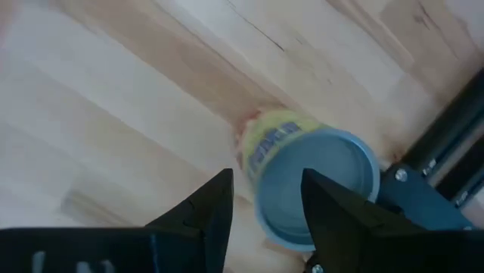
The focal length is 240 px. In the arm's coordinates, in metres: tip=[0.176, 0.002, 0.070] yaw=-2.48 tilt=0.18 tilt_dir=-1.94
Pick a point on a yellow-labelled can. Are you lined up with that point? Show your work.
Yellow-labelled can: pixel (291, 168)
Going straight down, the gripper lands at: (265, 179)
Offset right in the picture ≈ 0.013 m
Offset up in the picture ≈ 0.002 m
Picture right, in the arm's axes = (cos(yaw), sin(yaw)) = (cos(-2.48), sin(-2.48)) = (-0.789, -0.614)
Picture up, in the arm's axes = (-sin(yaw), cos(yaw)) = (0.614, -0.789)
Move = offset right * picture right + offset up * picture up = 0.013 * (-0.789, -0.614) + 0.002 * (0.614, -0.789) = (-0.009, -0.010) m
Goal = tip + move = (0.176, 0.002) + (-0.009, -0.010) = (0.167, -0.008) m
Distance to move = sqrt((-0.009)^2 + (-0.010)^2) = 0.013 m
Lined up (within 0.02 m)? 0.013 < 0.02, so yes
